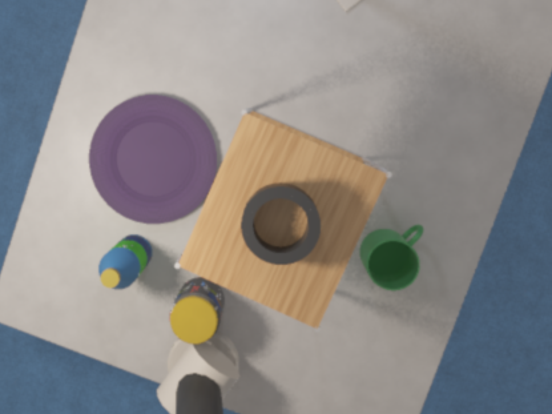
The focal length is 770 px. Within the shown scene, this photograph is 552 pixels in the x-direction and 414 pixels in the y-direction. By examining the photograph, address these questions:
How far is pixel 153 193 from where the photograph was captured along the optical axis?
4.619 ft

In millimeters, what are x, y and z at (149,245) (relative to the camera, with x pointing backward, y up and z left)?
(-1414, -72, 233)

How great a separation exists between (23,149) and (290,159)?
49.22 inches

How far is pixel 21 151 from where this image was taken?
211.2 cm

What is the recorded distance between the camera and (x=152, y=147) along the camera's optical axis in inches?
54.97

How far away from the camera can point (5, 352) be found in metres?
2.192

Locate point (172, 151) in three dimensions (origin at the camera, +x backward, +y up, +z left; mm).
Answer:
(-1397, 102, 190)

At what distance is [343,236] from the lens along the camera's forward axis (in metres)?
1.121

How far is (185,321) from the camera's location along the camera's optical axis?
129.7 centimetres

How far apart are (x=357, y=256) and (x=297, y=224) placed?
33.6 cm

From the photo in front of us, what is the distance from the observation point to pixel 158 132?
1392 millimetres

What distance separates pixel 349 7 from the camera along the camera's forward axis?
1.352 m

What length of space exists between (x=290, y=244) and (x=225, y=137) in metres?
0.347

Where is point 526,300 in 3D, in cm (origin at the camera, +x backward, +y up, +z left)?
(-216.8, -24.4, -65.8)

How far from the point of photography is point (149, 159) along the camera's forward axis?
4.591 ft
